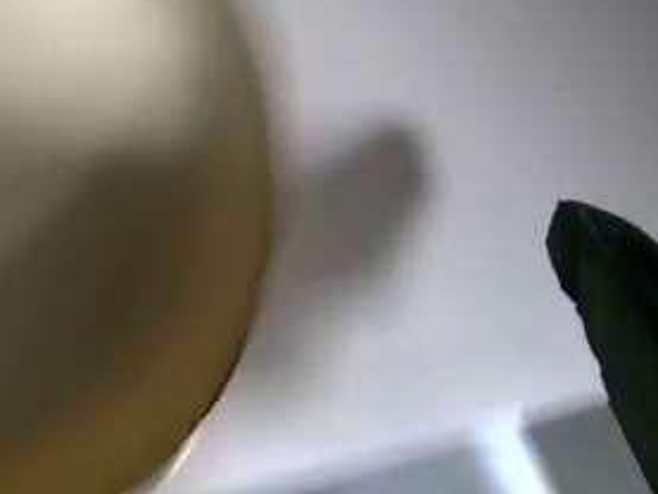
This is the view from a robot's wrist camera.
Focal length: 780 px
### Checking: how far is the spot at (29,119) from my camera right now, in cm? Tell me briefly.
The estimated depth of the spot at (29,119) from the camera is 16.1 cm.

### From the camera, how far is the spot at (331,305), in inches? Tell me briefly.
The range from the camera to the spot at (331,305) is 6.9 in.

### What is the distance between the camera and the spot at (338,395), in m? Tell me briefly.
The spot at (338,395) lies at roughly 0.179 m from the camera.

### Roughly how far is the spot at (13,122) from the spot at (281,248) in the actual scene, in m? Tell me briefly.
distance from the spot at (13,122) to the spot at (281,248) is roughly 0.065 m

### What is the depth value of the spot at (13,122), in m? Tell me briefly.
From the lens, the spot at (13,122) is about 0.161 m away.

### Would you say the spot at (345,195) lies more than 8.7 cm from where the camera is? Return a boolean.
true

